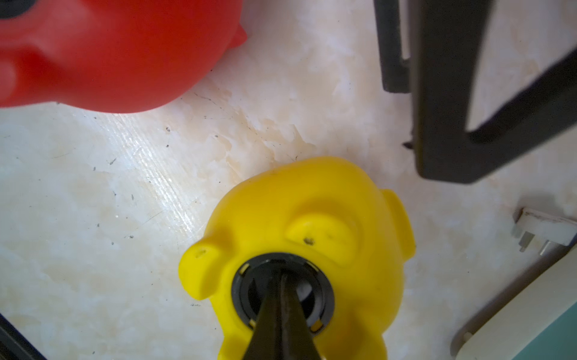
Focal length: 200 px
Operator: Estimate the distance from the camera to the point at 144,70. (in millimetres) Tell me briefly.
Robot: About 84 millimetres from the camera.
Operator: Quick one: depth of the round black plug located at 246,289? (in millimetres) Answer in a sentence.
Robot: Its depth is about 88 millimetres.
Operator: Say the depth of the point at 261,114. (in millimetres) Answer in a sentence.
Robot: Its depth is about 164 millimetres.
